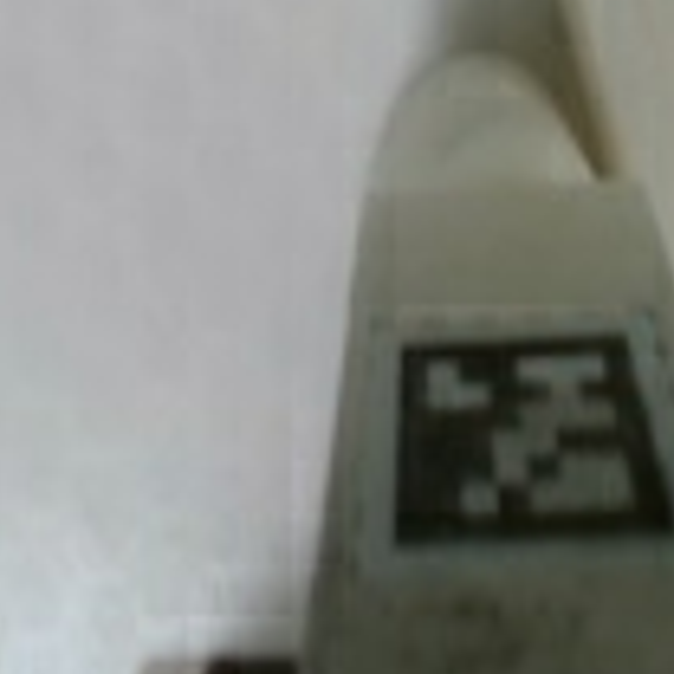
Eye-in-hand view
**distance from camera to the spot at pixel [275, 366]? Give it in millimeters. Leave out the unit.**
149

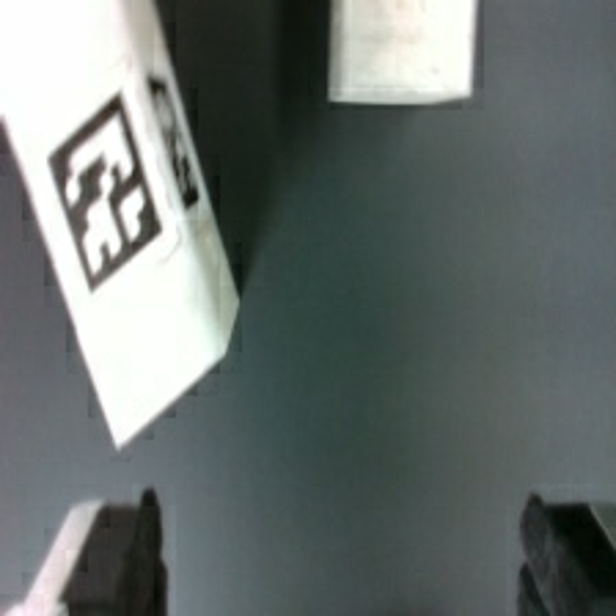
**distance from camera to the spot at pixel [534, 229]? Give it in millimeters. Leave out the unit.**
137

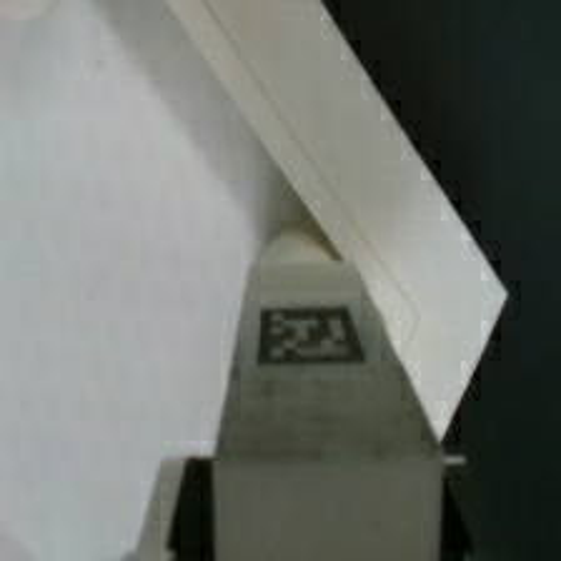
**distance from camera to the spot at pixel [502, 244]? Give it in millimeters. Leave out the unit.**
149

